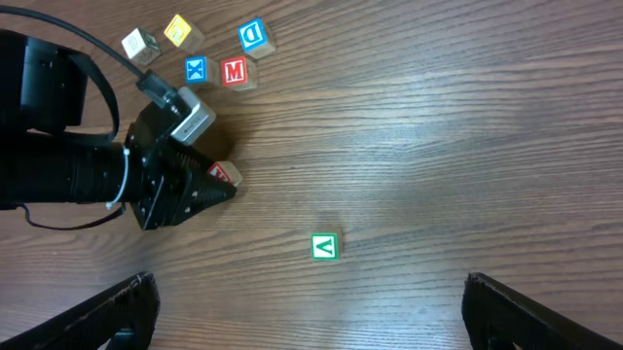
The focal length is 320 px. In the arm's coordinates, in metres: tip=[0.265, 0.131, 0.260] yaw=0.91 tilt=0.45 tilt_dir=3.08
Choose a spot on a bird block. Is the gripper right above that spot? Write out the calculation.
Bird block: at (141, 47)
Spot straight below the gripper: (373, 191)
Offset right in the picture ≈ -0.290 m
Offset up in the picture ≈ 0.177 m
Picture right, in the arm's axes = (cos(yaw), sin(yaw)) = (cos(0.91), sin(0.91)) = (0.614, 0.790)
Picture up, in the arm's axes = (-sin(yaw), cos(yaw)) = (-0.790, 0.614)
Move = offset right · picture right + offset up · picture up = -0.290 · (0.614, 0.790) + 0.177 · (-0.790, 0.614) = (-0.318, -0.120) m
New position = tip + move = (0.265, 0.131) + (-0.318, -0.120) = (-0.053, 0.011) m
Length of the move = √((-0.318)² + (-0.120)²) = 0.340 m
Lined up (within 0.02 m)? 0.340 ≥ 0.02, so no
